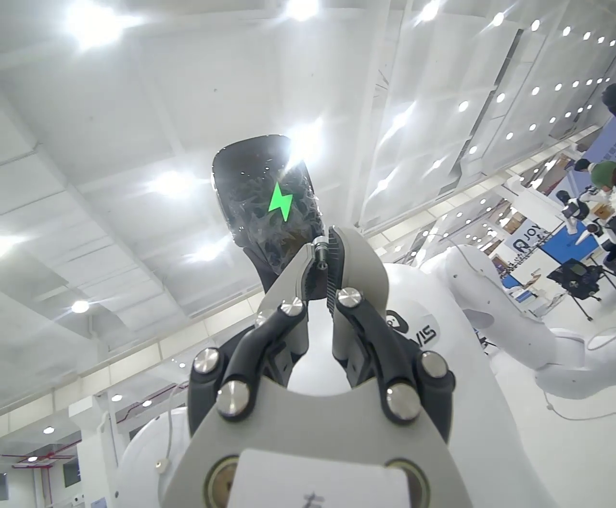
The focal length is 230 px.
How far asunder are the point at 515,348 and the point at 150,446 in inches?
22.50

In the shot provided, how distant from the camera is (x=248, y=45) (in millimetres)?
2301

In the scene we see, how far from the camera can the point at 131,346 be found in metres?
3.737

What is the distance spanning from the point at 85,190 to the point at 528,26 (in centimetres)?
682.2

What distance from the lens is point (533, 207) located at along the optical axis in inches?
168.10

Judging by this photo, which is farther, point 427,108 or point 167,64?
point 427,108

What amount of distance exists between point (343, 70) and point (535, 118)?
4.981 m

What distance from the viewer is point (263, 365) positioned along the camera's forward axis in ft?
0.232

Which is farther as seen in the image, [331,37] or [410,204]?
[410,204]

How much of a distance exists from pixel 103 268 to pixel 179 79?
253.1cm

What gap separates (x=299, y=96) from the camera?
2.846 meters

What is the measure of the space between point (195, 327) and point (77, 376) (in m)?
1.929

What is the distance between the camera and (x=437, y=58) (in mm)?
3165

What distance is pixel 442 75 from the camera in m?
3.368

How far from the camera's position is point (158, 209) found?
2896 mm

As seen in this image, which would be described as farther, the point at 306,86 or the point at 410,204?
the point at 410,204

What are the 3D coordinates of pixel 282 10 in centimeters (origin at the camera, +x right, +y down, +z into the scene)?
(-32.7, -243.2, 222.5)

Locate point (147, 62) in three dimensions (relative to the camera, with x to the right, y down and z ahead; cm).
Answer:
(-161.5, -176.3, 202.6)

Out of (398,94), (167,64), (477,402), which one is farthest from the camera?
(398,94)

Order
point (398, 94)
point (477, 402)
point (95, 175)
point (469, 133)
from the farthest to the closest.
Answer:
point (469, 133)
point (398, 94)
point (95, 175)
point (477, 402)

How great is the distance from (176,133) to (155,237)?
1.463m

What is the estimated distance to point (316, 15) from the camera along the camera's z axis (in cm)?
235.4

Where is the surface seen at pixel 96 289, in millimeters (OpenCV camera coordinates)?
(-3033, 623, 2979)
